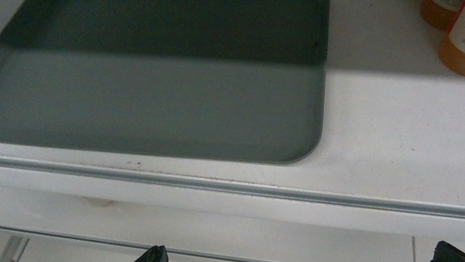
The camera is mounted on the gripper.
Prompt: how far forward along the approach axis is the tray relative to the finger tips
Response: about 25.8 cm

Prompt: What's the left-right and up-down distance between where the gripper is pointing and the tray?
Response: left by 8.4 cm and up by 0.5 cm

